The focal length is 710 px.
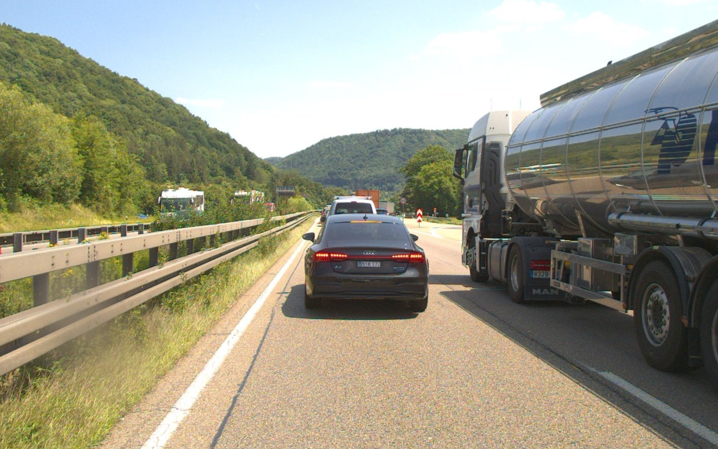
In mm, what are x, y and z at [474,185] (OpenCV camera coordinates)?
(2554, -824, 15762)

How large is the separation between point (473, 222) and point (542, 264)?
15.1ft

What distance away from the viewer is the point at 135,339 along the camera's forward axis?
6.96 m

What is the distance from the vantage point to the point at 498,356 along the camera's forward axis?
7535 millimetres

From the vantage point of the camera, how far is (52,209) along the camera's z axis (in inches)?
2526

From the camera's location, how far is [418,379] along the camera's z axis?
6.55 meters

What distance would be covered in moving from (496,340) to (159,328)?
3.86 metres

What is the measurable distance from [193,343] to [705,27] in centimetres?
644

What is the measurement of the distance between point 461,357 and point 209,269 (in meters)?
6.00

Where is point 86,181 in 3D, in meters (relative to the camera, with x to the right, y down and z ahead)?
(-30.55, -4.64, 78.70)

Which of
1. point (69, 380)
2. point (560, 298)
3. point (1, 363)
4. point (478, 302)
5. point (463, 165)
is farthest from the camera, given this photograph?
point (463, 165)

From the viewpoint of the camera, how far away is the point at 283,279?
15.4 m

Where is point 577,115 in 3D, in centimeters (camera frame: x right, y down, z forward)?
(311, -149, 1016)

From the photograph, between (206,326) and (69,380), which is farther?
(206,326)

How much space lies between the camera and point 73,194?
70250 mm

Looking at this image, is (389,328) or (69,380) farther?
(389,328)

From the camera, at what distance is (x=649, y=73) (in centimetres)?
854

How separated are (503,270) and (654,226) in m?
5.61

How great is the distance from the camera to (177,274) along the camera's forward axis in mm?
10024

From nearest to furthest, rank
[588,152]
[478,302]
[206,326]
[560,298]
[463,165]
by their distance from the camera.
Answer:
[206,326] < [588,152] < [560,298] < [478,302] < [463,165]

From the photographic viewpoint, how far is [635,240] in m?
8.33

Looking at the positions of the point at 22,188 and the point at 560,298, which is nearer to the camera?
the point at 560,298

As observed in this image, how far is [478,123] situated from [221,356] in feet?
33.0
